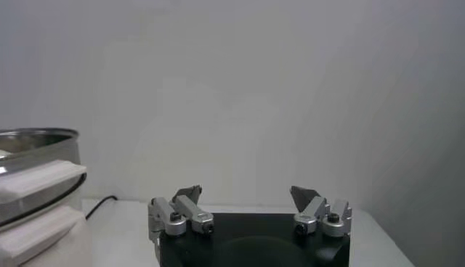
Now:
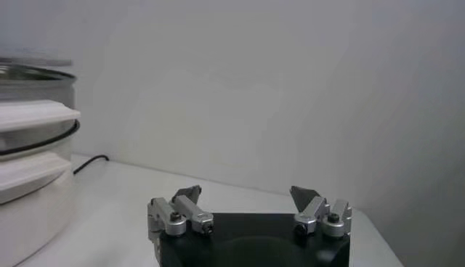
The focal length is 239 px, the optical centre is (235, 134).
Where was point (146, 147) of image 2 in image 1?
[150, 181]
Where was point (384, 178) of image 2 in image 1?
[379, 176]
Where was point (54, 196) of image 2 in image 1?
[71, 244]
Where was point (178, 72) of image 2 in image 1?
[170, 108]
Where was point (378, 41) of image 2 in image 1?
[347, 52]
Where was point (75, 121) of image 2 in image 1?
[82, 174]
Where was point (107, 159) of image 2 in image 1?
[116, 199]
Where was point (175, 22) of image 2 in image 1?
[160, 63]
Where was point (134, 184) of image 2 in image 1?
[144, 219]
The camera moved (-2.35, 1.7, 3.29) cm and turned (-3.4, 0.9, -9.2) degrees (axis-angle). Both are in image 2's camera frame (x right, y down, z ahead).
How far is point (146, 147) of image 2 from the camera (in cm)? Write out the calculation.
Match in image 1: (150, 181)
Lens distortion: small
With the camera's turn undone = (150, 181) rotated by (3.4, -0.9, 9.2) degrees = (141, 152)
Parallax in x = 141 − 146 = -5 px, too small to triangulate
Depth ≈ 58.1 cm
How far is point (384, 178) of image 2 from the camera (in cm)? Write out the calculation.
Match in image 1: (379, 176)
Lens distortion: small
With the camera's turn undone = (379, 176) rotated by (3.4, -0.9, 9.2) degrees = (365, 183)
Parallax in x = 365 − 384 = -19 px
Pixels from centre = 365 − 235 = 130 px
Depth = (focal length × move right − pixels from centre × move ahead) / parallax = (239 × (-2.35) − 130 × 3.29) / (-19) = (-561.65 − 427.7) / (-19) = -989.35 / (-19) = 52.1 cm
